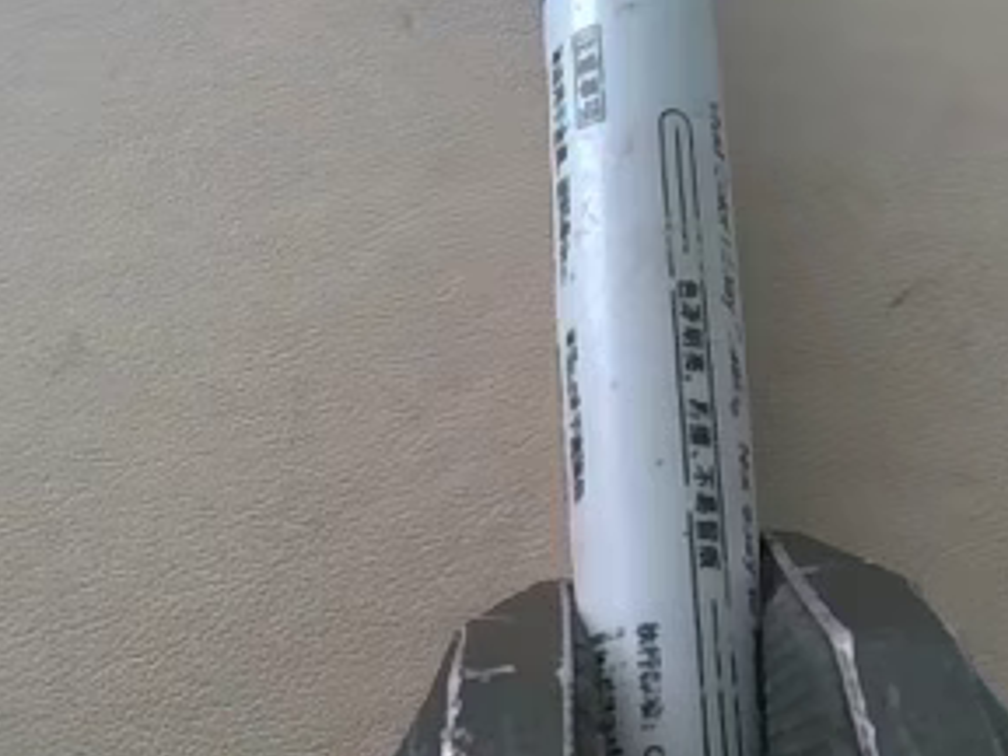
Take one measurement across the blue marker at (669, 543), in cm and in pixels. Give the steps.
Real size: about 1.3 cm
Edges: (573, 550), (758, 537)
Size in the image = sqrt((758 - 573)^2 + (550 - 537)^2) = 185 px
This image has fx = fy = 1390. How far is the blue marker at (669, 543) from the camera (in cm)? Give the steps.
Depth = focal length * real size / size in the image = 1390 * 1.3 / 185 = 9.8 cm
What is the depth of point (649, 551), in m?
0.092
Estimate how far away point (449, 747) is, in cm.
7.5
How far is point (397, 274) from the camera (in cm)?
12.1
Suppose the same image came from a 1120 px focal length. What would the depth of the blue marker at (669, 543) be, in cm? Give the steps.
Depth = focal length * real size / size in the image = 1120 * 1.3 / 185 = 7.9 cm
